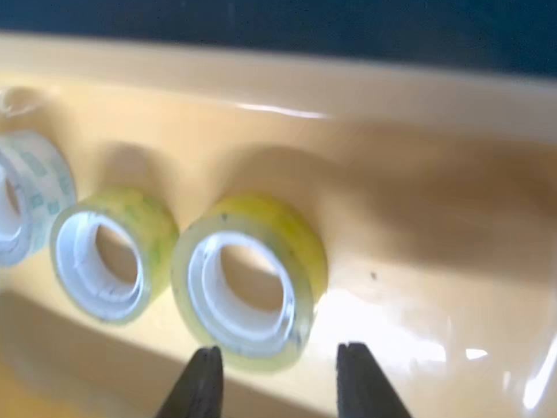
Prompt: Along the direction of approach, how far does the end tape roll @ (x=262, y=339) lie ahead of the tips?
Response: approx. 1.7 centimetres

